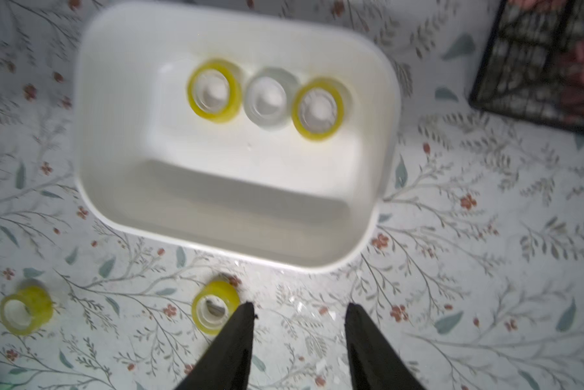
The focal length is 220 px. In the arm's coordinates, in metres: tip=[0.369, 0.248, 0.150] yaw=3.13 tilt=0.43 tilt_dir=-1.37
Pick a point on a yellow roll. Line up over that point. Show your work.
Yellow roll: pixel (219, 294)
Spot straight below the gripper: (316, 236)
Offset right in the picture ≈ -0.104 m
Offset up in the picture ≈ -0.062 m
Picture right, in the arm's axes = (cos(yaw), sin(yaw)) = (cos(3.13), sin(3.13)) = (-1.000, 0.012)
Picture up, in the arm's axes = (-sin(yaw), cos(yaw)) = (-0.012, -1.000)
Move = offset right × picture right + offset up × picture up = -0.104 × (-1.000, 0.012) + (-0.062) × (-0.012, -1.000) = (0.105, 0.061) m
Target = tip + move = (0.369, 0.248) + (0.105, 0.061) = (0.474, 0.309) m
Distance to move = √(0.105² + 0.061²) = 0.121 m
Lined up before moving (within 0.02 m)? 0.121 ≥ 0.02, so no
